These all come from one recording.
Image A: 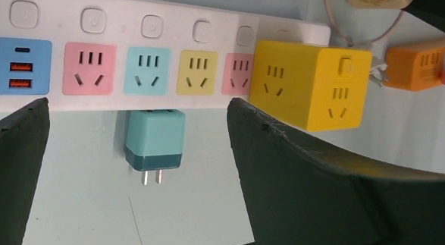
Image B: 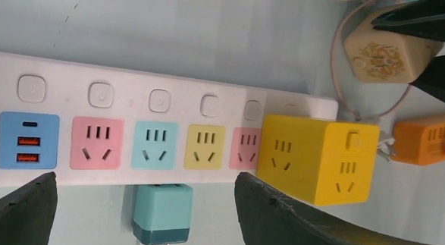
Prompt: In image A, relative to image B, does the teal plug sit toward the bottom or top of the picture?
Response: top

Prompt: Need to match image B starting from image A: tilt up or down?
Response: up

